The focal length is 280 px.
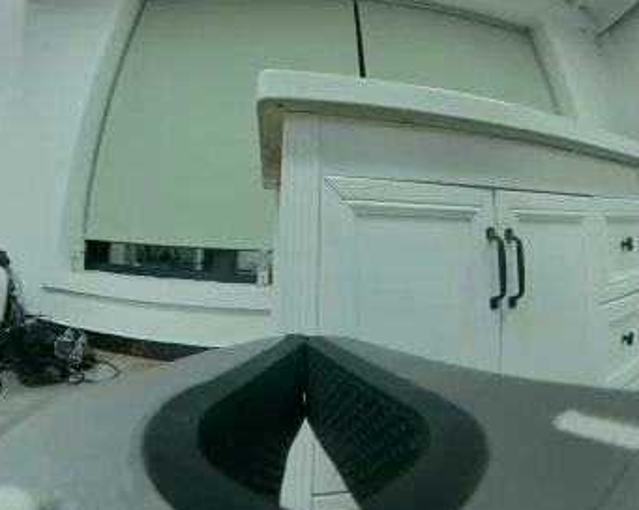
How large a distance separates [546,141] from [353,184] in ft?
1.287

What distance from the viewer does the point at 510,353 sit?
0.403 m

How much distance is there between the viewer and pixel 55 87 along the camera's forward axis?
1154 millimetres

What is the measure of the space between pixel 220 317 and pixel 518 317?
3.959ft

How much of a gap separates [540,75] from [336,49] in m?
1.801

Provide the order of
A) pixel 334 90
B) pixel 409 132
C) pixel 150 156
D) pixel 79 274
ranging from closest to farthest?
pixel 334 90 → pixel 409 132 → pixel 79 274 → pixel 150 156

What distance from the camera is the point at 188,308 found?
1.288 meters

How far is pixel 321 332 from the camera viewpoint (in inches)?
13.62

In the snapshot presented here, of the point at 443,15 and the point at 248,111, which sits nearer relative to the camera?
the point at 248,111

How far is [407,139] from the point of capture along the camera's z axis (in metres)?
0.377

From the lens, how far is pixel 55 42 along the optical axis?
1.136 m

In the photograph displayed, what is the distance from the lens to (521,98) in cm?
171.6

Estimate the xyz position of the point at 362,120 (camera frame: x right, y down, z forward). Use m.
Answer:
(0.063, -0.185, 0.364)

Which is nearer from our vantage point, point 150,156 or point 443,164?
point 443,164

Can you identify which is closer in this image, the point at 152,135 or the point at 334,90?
the point at 334,90

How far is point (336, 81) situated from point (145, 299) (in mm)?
1358

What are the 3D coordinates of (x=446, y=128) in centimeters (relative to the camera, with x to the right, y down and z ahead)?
(20.1, -18.8, 39.0)

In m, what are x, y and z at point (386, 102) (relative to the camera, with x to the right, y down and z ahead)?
(0.094, -0.201, 0.339)

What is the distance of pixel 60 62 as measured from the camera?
3.782 ft

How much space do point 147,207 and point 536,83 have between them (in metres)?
3.009

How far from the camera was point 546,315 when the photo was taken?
0.420 m

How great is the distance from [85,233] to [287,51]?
1705 millimetres

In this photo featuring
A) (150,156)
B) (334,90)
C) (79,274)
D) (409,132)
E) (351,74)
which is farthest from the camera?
(351,74)
